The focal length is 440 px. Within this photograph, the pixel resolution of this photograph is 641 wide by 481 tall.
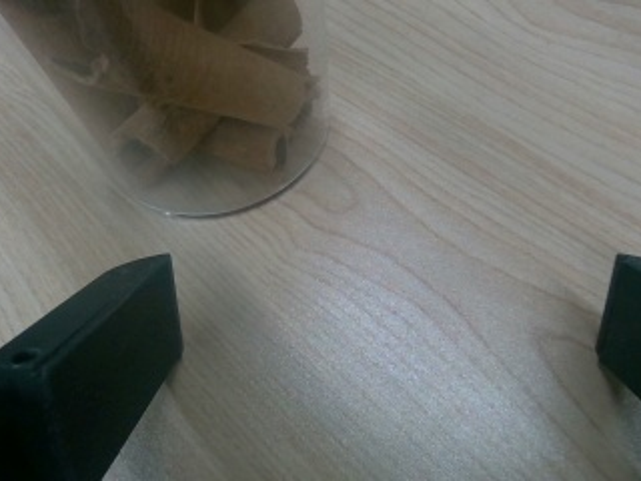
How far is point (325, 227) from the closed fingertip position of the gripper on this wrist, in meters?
0.018

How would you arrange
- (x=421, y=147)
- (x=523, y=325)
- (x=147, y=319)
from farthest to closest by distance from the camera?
1. (x=421, y=147)
2. (x=523, y=325)
3. (x=147, y=319)

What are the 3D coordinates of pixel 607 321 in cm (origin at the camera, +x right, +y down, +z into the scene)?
(5.3, 1.5, 7.7)

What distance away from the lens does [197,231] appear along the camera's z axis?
112mm

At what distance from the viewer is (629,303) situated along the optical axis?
7.1 centimetres

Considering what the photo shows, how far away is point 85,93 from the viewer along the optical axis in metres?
0.079

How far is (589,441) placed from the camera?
8.4 cm

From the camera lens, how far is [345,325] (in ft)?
0.322

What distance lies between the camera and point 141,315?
0.073m

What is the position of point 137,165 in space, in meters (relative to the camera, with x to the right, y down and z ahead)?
(-0.039, -0.016, 0.097)

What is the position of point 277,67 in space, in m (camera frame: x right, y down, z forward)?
(-0.008, -0.035, 0.087)

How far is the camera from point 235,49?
0.079 metres

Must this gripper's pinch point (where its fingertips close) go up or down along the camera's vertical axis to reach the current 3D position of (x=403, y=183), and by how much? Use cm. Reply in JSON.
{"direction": "up", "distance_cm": 2.2}

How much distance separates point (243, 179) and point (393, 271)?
42 millimetres

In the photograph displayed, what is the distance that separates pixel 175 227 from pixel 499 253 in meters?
0.081

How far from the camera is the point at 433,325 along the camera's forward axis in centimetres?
9.7

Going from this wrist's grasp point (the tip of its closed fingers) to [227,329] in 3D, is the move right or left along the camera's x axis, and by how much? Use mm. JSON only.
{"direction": "left", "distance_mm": 37}

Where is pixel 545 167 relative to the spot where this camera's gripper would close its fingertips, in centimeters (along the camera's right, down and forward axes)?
(4.5, -2.6, 0.2)

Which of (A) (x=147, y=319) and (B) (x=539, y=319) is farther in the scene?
(B) (x=539, y=319)

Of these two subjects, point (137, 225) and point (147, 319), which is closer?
point (147, 319)

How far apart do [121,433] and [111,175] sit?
0.076 meters

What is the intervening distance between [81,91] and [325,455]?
82 millimetres

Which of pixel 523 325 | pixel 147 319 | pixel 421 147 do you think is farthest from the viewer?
pixel 421 147

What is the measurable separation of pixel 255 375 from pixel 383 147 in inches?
2.69

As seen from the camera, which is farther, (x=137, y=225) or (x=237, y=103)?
(x=137, y=225)

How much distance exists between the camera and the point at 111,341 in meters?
0.065
